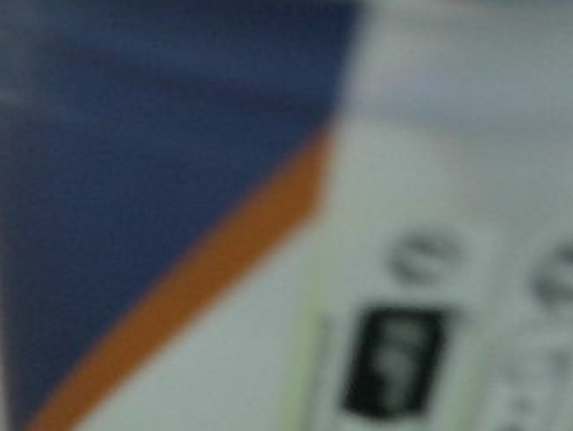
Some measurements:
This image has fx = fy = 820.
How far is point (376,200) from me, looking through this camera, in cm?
Somewhere near 16.7 cm.

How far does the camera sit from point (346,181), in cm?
It's roughly 16.5 cm from the lens.

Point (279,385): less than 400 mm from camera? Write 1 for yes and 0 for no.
1

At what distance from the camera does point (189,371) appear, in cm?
Approximately 16.5 cm.

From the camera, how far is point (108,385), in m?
Maybe 0.173 m.

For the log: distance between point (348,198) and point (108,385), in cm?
About 6.5 cm, straight-line.

